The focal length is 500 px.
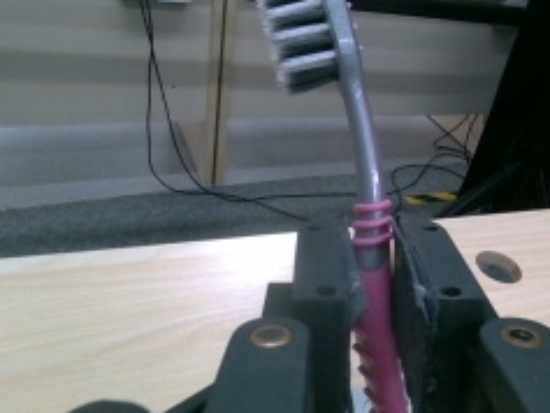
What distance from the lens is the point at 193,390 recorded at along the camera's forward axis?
35.1 centimetres

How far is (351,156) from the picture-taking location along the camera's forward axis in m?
1.923

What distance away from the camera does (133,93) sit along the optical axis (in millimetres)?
1402

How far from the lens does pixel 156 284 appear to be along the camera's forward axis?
0.429 m

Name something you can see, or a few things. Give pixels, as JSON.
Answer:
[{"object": "toothbrush", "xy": [363, 212]}]

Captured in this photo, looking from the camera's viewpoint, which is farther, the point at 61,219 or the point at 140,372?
the point at 61,219

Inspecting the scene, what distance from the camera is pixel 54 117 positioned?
4.507 ft

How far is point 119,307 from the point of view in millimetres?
404

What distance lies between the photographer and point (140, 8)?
1275mm

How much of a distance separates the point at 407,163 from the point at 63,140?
49.28 inches

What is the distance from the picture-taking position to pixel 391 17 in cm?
152.3

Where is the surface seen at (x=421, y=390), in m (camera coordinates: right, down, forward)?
(0.024, 0.030, 0.078)

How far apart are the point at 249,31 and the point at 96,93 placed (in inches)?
17.36

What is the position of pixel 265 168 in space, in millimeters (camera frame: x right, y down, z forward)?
(-28, -136, 1829)

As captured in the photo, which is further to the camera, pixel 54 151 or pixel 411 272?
pixel 54 151

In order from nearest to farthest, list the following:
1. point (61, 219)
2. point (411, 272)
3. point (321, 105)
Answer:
point (411, 272)
point (61, 219)
point (321, 105)

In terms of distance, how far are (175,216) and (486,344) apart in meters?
1.531

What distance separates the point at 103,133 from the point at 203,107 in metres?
0.355
